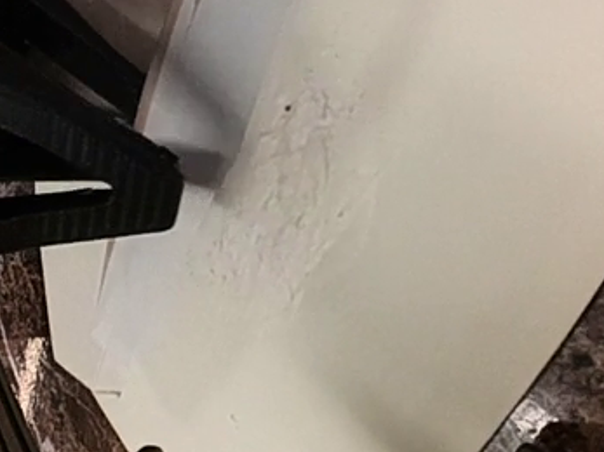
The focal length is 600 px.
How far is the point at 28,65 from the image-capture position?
0.110 m

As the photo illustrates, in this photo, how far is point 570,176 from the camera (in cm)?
9.2

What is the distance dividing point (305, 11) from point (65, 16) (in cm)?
6.3

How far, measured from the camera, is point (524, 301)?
0.097 meters

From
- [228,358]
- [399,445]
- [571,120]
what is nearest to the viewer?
[571,120]

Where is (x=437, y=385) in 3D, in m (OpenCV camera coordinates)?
(0.025, 0.030, 0.109)

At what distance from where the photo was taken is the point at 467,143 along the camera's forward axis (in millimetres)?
105

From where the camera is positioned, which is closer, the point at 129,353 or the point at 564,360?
the point at 564,360

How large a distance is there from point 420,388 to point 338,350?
2.1 cm

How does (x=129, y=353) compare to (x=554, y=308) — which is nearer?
(x=554, y=308)

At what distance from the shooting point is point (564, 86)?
0.092m

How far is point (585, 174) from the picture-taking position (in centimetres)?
9.0

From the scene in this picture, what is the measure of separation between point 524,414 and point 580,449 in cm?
1.2

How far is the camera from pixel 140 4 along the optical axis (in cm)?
18.6

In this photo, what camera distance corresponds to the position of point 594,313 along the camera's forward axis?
8.9cm

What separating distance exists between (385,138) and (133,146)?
5.1cm

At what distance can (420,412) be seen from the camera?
0.364 feet

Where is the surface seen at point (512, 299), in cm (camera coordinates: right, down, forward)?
(3.6, 1.3, 9.9)

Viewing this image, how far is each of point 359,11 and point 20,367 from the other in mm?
234

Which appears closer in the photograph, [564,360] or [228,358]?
[564,360]

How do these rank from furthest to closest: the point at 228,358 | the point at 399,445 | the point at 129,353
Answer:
the point at 129,353 > the point at 228,358 > the point at 399,445

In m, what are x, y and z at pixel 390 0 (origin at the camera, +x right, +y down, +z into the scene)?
(0.018, -0.046, 0.116)
